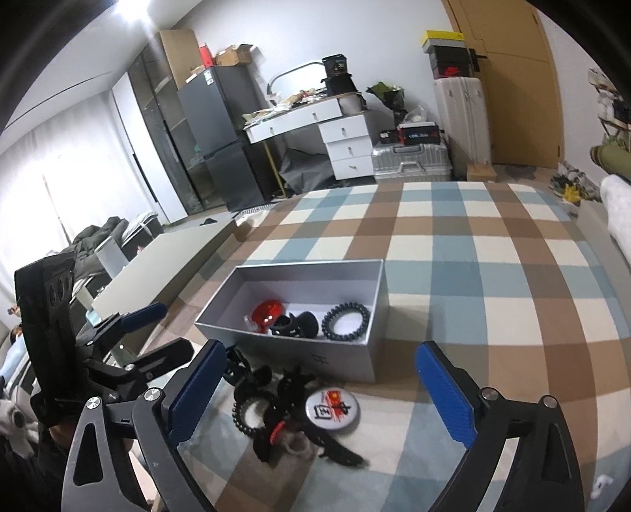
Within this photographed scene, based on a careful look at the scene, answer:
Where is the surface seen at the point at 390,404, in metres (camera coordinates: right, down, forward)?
(0.056, 0.109, 0.176)

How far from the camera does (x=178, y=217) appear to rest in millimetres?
2736

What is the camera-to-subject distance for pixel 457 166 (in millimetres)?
1302

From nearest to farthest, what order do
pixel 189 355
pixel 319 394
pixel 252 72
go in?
pixel 189 355
pixel 319 394
pixel 252 72

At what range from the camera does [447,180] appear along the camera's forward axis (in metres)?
1.254

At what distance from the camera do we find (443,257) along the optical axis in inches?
11.68

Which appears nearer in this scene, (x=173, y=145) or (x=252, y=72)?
(x=252, y=72)

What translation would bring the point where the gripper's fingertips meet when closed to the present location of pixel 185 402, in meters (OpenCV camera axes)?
(-0.048, 0.008, -0.064)

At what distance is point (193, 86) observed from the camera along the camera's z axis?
54.98 inches

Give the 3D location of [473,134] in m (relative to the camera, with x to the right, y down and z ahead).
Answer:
(0.941, -0.877, 1.127)

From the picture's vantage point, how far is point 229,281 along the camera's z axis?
0.279 meters

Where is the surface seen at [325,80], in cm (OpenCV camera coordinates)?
(1.9, -134.5, 130.4)

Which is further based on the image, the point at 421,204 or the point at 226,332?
the point at 421,204

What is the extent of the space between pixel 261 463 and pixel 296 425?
5.0 cm

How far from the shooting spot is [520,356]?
0.159 meters

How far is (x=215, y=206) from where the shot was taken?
246.3cm

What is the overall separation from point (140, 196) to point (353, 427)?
12.205 ft

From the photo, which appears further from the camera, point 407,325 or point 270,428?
point 407,325

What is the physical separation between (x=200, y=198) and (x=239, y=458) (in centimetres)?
284.6

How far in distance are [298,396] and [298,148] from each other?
2.338 meters

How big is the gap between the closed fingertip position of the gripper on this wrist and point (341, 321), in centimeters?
13.2

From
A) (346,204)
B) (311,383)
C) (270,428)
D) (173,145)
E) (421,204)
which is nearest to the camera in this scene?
(270,428)

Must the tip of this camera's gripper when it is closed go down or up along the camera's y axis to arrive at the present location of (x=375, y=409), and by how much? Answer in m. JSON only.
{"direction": "down", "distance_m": 0.077}

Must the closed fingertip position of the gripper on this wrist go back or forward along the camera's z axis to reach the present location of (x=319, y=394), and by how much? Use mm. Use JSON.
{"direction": "forward", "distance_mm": 62}

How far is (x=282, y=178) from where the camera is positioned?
2.018 m

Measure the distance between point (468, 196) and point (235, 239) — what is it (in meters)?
0.501

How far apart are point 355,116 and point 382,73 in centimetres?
56.7
